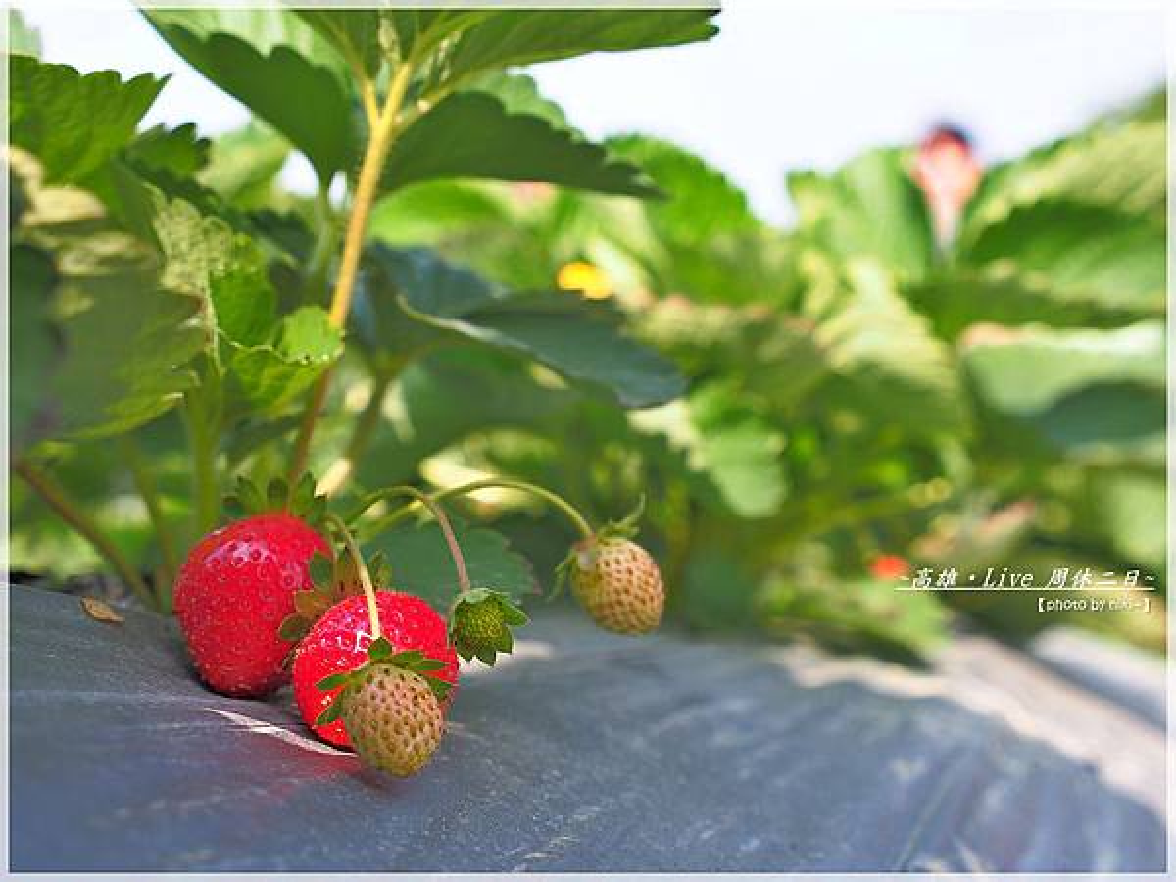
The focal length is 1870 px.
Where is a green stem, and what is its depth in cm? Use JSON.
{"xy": [355, 245], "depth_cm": 40.3}
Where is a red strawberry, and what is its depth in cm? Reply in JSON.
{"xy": [244, 600], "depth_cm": 35.5}
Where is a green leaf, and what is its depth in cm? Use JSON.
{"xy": [530, 326], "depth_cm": 44.3}
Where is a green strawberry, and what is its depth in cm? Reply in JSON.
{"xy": [391, 708], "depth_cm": 32.2}
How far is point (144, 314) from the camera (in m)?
0.36
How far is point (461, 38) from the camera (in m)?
0.38
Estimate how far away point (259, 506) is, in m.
0.38
